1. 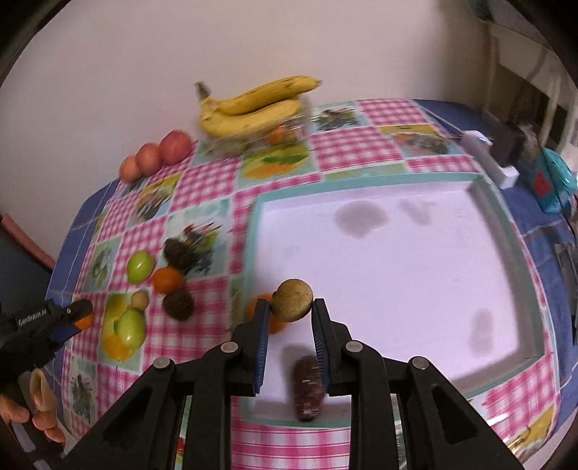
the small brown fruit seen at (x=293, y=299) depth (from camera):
11.5 centimeters.
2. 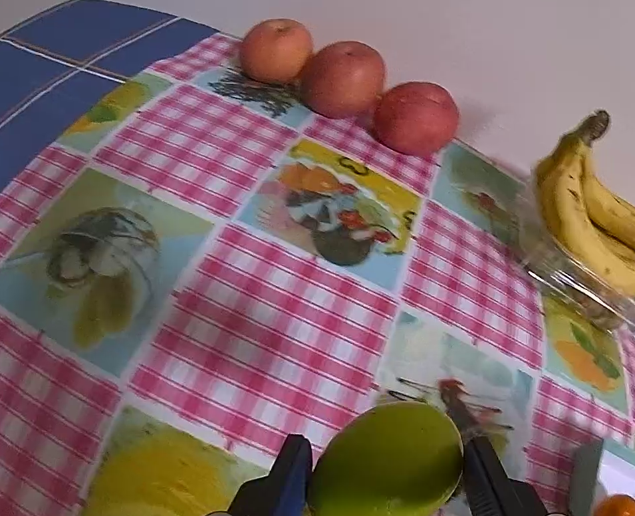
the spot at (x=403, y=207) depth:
31.8 centimeters.
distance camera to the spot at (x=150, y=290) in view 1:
25.6 centimeters.
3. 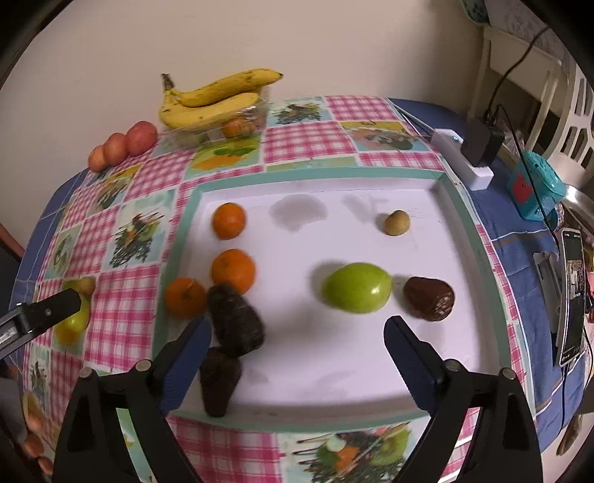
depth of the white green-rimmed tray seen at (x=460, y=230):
19.1 centimeters.
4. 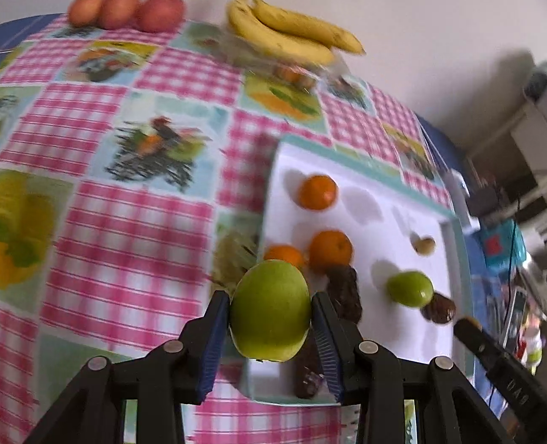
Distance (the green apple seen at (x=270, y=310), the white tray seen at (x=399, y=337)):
19.4 centimeters.
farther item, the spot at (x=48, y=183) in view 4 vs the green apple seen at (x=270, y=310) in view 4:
The spot at (x=48, y=183) in view 4.
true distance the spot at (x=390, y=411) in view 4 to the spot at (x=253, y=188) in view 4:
20.9 centimeters.
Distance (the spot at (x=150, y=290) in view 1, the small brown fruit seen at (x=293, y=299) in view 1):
23.8 centimeters.
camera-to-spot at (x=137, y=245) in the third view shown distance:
24.1 centimeters.
